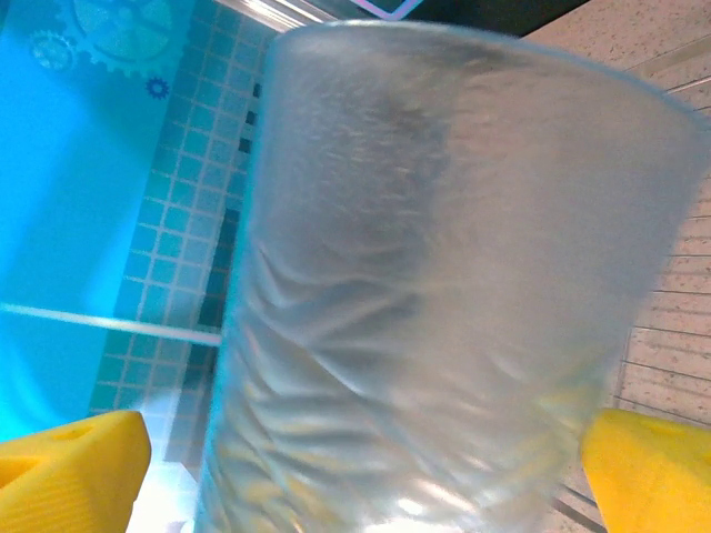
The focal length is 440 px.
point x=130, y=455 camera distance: 8.8 cm
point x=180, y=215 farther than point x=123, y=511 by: 53.0 cm
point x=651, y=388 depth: 35.1 cm
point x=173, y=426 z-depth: 62.4 cm
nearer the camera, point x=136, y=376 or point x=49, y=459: point x=49, y=459
